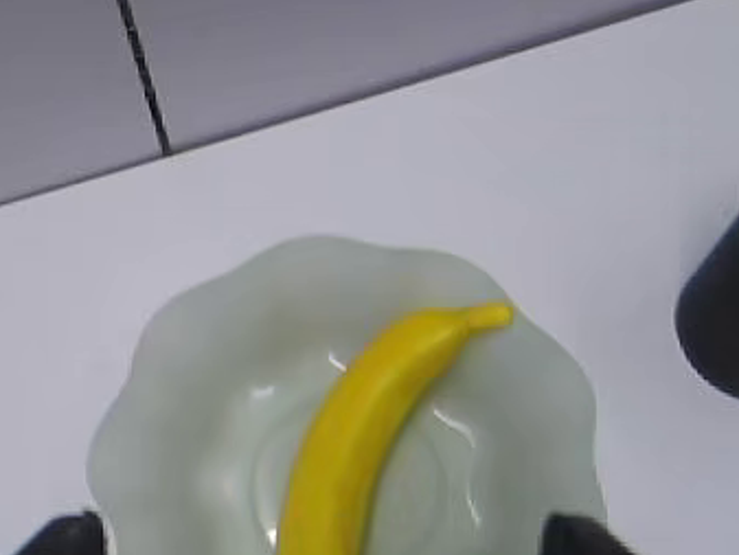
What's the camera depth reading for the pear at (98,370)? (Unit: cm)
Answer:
Pear not visible.
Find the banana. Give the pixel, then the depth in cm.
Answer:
(347,477), 46.5 centimetres
